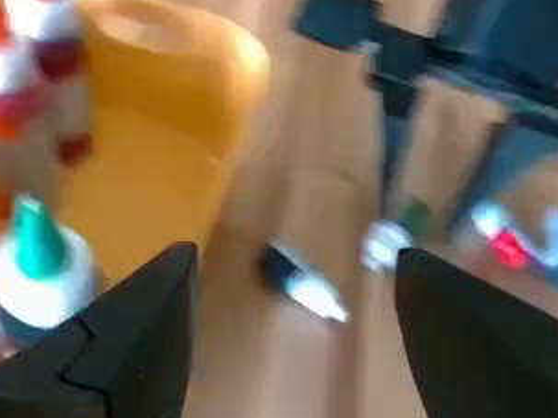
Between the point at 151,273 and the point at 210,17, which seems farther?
the point at 210,17

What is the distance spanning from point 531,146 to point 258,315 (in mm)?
154

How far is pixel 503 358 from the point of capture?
0.246 ft

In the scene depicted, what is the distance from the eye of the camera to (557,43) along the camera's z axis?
0.24 meters

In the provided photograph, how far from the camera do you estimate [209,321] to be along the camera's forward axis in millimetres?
286

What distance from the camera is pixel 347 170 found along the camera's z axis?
365 mm

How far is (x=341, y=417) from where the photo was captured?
0.27m

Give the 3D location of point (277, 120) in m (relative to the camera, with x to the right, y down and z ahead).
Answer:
(-0.001, -0.057, 0.384)

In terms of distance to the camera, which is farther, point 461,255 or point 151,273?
point 461,255

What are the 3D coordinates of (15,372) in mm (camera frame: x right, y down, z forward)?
(-27, 17, 61)

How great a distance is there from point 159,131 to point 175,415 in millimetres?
274

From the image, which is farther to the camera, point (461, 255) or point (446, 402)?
point (461, 255)

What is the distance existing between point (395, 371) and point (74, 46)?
0.703ft

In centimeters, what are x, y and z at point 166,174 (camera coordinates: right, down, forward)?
(-6.4, -2.0, 33.5)

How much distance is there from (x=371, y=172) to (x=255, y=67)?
11.1 cm

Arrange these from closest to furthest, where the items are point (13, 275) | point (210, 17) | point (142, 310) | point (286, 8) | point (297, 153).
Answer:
point (142, 310), point (13, 275), point (210, 17), point (297, 153), point (286, 8)

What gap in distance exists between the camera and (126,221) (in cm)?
31.1

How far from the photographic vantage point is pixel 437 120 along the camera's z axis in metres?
0.41

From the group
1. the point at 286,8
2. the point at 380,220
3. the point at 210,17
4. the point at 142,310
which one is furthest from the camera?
the point at 286,8

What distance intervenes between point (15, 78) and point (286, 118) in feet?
0.62

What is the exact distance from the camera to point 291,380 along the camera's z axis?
0.901ft

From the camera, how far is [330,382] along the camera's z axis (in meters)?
0.28

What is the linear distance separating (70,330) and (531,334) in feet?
0.18
